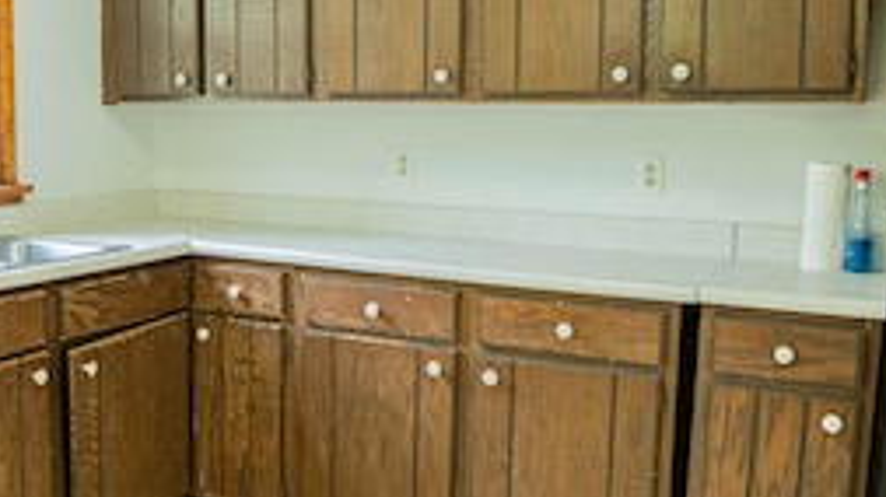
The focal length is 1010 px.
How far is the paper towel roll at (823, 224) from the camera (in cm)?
269.1
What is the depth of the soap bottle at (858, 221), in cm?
269.3
